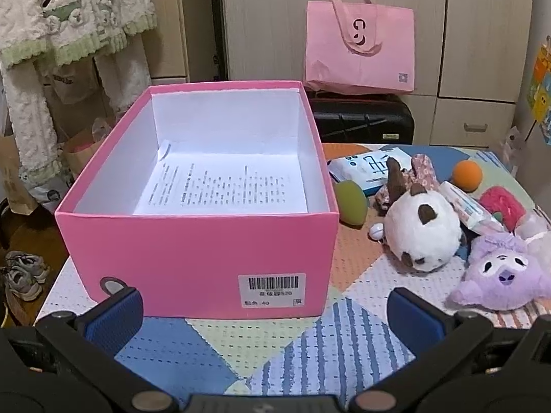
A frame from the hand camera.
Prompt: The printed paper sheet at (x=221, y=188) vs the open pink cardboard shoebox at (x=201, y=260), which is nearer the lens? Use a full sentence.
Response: For the printed paper sheet at (x=221, y=188) versus the open pink cardboard shoebox at (x=201, y=260), closer to the camera is the open pink cardboard shoebox.

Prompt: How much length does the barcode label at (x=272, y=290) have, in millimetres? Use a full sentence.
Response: A ruler laid along the barcode label at (x=272, y=290) would read about 49 millimetres.

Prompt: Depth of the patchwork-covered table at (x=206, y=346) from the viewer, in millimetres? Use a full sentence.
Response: The range from the camera to the patchwork-covered table at (x=206, y=346) is 283 millimetres.

